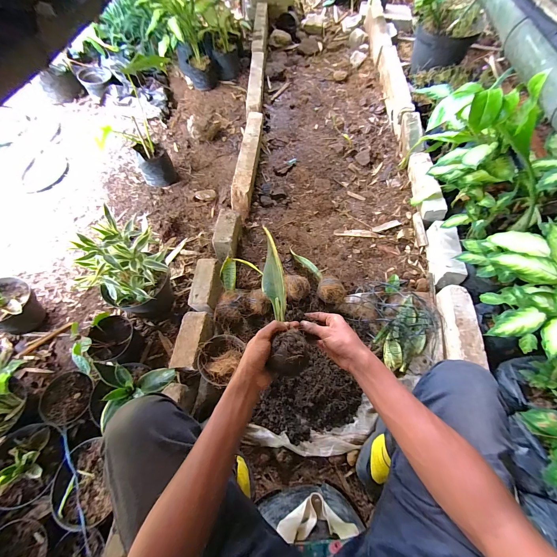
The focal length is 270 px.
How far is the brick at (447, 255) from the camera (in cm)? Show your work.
Edge pixels: (436, 221), (451, 284)
Real size ~ 25.1 cm
Size in the image = sqrt((451 - 436)**2 + (284 - 221)**2) = 65 px
Distance from the camera = focal length * real size / size in the image = 270 * 25.1 / 65 = 104.3 cm
